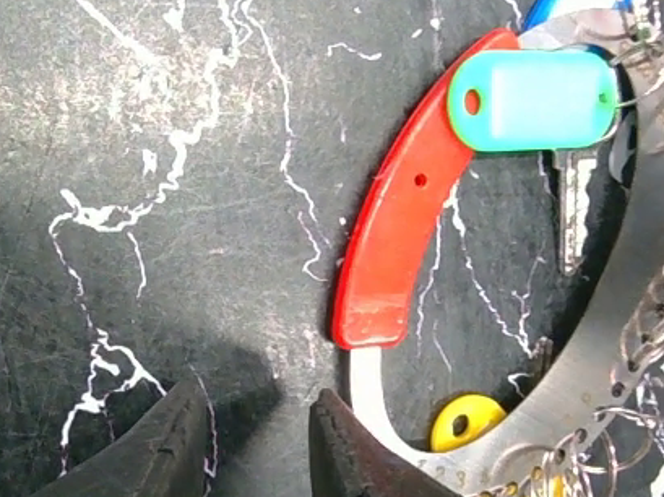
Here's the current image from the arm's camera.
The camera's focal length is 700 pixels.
> If the arm must stay on the far side of the yellow key at column 471, row 414 from the silver key at column 577, row 163, which side of the yellow key at column 471, row 414 should it be on, left or right?
left
> In the camera's view, which way would the yellow key at column 471, row 414 need to slide to line up with the silver key at column 577, row 163: left or right?
right
> When a scanner sweeps this picture from top to bottom, does it reach the yellow key at column 471, row 414 later than the teal tag at column 533, row 98?
yes
